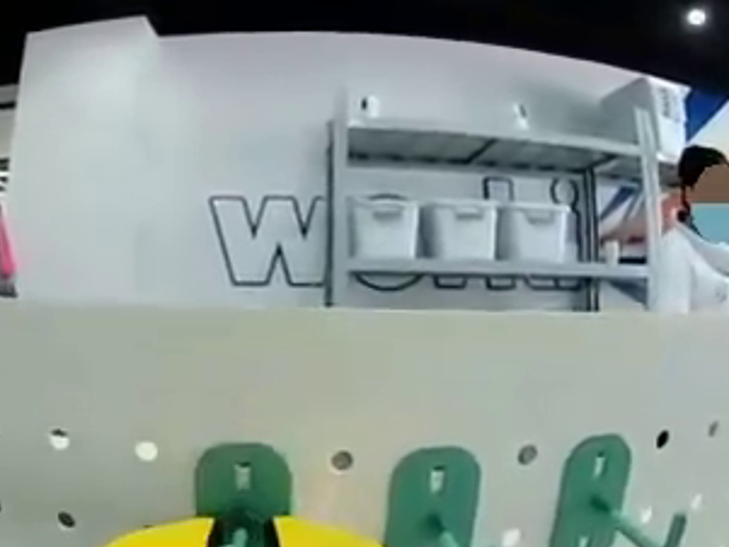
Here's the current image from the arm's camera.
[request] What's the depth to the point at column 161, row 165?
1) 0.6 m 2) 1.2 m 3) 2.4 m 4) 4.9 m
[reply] 3
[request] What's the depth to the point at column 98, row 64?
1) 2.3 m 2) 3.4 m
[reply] 1
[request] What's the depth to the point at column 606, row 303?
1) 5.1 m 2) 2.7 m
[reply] 2
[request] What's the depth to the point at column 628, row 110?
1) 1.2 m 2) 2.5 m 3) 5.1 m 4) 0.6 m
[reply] 2
